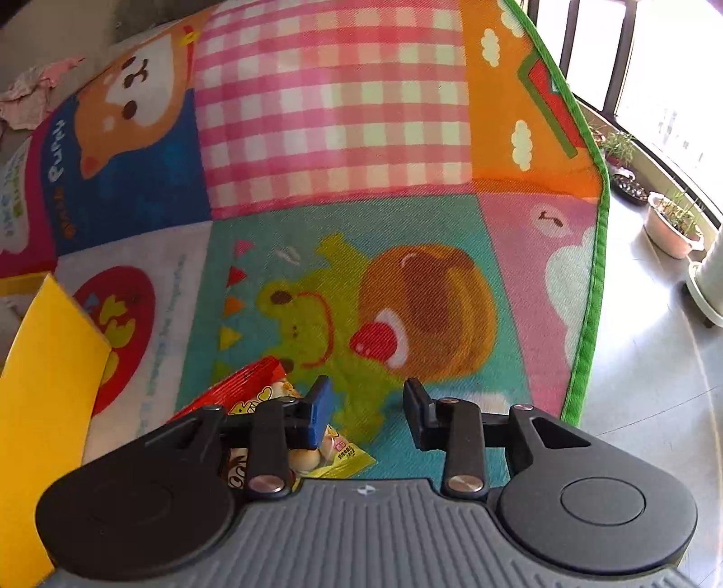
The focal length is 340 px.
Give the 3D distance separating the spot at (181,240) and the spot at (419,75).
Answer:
~215 millimetres
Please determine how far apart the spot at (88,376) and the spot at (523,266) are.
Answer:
~290 millimetres
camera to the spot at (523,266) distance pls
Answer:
~202 millimetres
